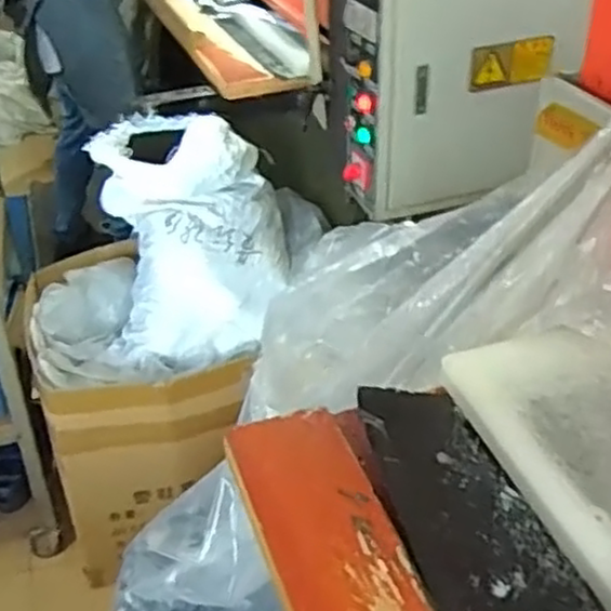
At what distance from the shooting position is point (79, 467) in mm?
1631

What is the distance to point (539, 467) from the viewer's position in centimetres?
74.8

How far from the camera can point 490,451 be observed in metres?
0.797

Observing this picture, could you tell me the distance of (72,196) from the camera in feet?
8.603

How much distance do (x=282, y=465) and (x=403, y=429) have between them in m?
0.126

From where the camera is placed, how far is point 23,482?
1.759 m

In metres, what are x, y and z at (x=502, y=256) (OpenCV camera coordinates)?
(0.230, -0.059, 0.941)

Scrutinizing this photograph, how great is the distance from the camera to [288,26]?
1.900m

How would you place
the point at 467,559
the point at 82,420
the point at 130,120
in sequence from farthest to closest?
the point at 130,120
the point at 82,420
the point at 467,559

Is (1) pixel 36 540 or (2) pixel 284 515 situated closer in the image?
(2) pixel 284 515

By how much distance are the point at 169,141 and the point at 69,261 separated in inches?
15.43

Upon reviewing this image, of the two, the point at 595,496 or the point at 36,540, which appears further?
the point at 36,540

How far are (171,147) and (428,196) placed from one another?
572 mm

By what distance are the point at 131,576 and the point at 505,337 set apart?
702mm

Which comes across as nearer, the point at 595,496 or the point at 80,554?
the point at 595,496

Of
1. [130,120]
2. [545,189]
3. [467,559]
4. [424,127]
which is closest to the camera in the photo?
[467,559]

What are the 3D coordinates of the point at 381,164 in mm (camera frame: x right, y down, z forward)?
(131, -251, 1384)

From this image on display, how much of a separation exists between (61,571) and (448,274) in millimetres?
1294

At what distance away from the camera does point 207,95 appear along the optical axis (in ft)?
5.758

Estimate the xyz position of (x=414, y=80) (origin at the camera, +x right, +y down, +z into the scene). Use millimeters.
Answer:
(182, -380, 1315)

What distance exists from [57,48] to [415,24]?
1.360 metres

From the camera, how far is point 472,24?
1301mm

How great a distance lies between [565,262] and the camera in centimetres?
88.8
